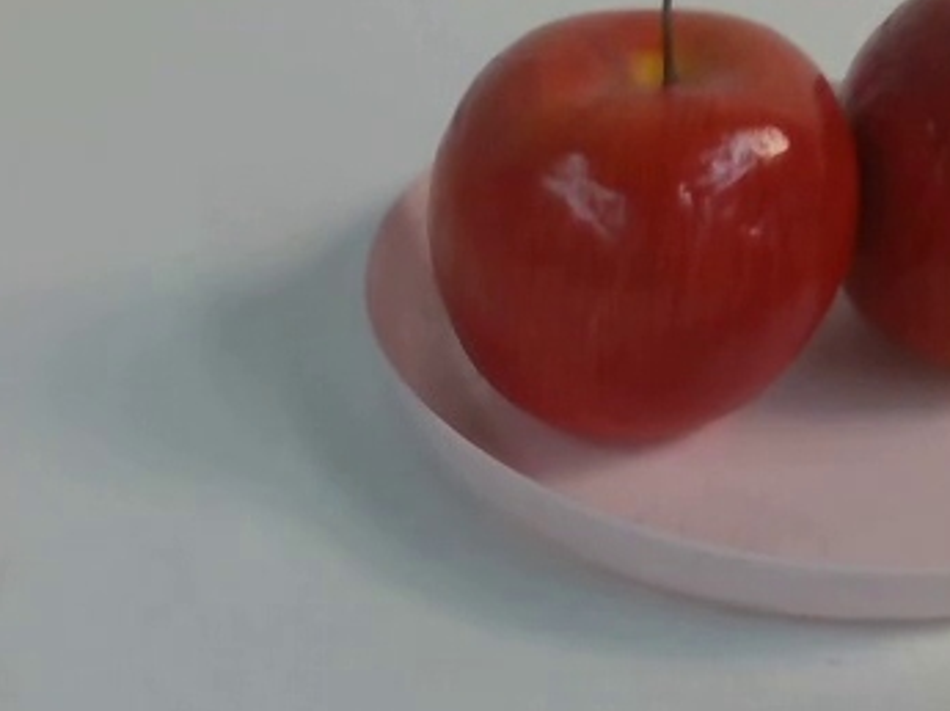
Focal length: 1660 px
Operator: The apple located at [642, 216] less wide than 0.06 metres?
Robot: no
